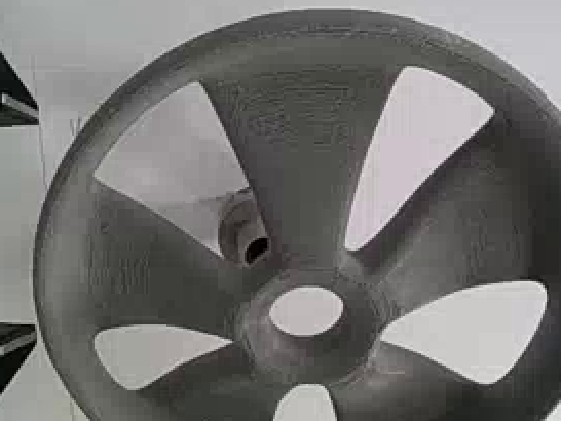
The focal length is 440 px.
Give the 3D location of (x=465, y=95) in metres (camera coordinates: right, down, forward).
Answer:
(0.170, -0.107, 0.440)

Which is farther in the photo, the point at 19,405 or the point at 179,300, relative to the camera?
the point at 19,405

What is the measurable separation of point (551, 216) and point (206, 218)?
28.4 cm

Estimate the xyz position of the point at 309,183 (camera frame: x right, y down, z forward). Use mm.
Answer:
(13, -13, 218)

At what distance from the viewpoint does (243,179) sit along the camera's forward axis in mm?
427

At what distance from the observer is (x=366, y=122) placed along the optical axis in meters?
0.209

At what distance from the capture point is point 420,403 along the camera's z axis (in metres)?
0.278

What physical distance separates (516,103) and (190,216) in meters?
0.300

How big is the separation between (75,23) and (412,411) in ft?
1.292

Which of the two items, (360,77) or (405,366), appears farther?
(405,366)

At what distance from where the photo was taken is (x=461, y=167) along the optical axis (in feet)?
0.778

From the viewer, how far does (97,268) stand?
239 millimetres

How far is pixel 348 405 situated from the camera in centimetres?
27.7

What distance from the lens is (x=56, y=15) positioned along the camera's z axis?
36.2 cm

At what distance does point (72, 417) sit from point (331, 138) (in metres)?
0.457

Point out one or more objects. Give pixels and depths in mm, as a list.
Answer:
- hub (311, 360): 253 mm

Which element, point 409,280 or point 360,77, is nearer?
point 360,77

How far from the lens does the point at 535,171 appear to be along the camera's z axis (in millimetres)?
227
